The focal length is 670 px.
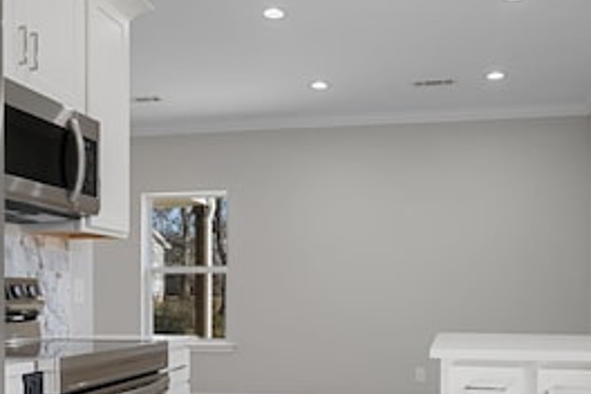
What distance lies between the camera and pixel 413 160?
6106 millimetres

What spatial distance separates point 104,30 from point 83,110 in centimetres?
43

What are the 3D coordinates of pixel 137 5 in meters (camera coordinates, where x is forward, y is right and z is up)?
(3.39, -0.73, 0.89)

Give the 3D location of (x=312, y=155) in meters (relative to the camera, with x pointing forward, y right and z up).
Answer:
(6.35, 0.18, 0.36)

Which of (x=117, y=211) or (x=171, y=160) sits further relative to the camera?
(x=171, y=160)

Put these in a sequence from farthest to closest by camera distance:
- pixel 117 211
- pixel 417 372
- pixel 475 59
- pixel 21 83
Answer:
pixel 417 372 → pixel 475 59 → pixel 117 211 → pixel 21 83

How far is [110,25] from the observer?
3251mm

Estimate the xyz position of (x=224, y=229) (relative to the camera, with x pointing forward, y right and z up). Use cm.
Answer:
(657, -66, -34)

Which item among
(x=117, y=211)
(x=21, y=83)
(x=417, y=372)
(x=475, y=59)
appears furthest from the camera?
(x=417, y=372)

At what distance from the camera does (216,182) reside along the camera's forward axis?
6.57m

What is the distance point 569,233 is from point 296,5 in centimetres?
328

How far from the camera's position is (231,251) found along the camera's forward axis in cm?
647

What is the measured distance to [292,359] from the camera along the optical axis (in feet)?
20.1

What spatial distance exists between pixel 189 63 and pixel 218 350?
2.75 metres

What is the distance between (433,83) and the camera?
520 centimetres

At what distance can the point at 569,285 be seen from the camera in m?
5.60

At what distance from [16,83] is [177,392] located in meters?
1.45

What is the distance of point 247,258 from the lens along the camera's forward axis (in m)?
6.40

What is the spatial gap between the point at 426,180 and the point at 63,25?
152 inches

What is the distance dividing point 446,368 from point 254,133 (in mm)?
4426

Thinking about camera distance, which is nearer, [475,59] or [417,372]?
[475,59]

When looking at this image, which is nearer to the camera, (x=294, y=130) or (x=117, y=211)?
(x=117, y=211)

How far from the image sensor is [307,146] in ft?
20.9
